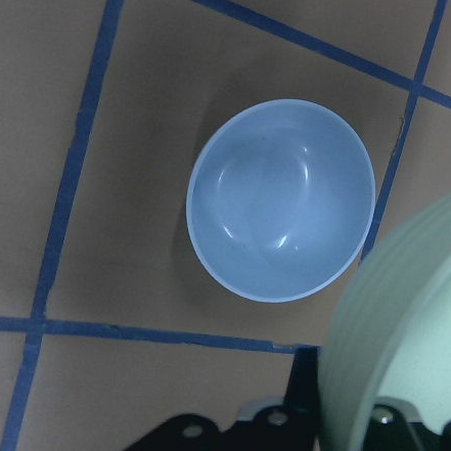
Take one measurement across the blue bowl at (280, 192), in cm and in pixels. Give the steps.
Actual size ~ 13.5 cm
Edges: (280, 100), (280, 301)
Size in pixels = 301 - 100 = 201 px
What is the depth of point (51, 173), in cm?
30.4
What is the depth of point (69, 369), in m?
0.334
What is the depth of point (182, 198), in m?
0.341
